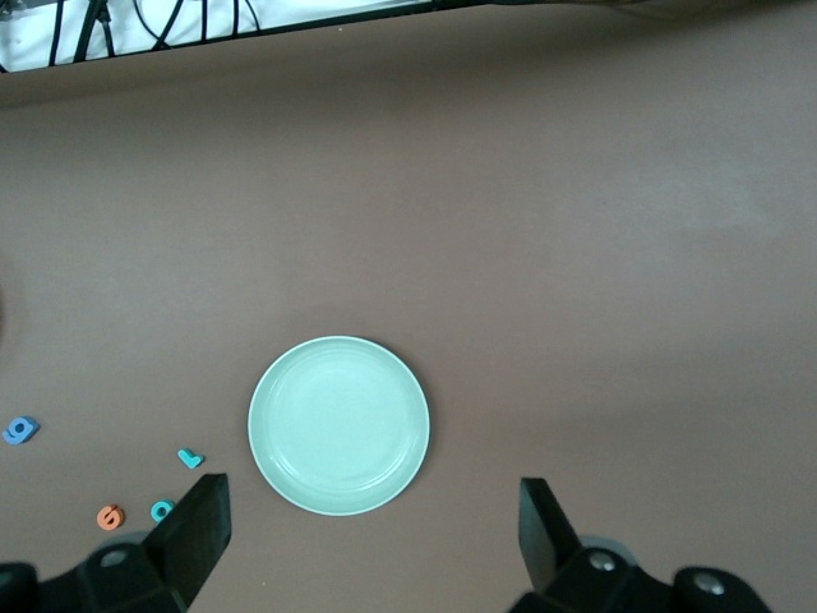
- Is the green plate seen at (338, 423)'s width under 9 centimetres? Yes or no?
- no
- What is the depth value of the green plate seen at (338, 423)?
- ~56.1 centimetres
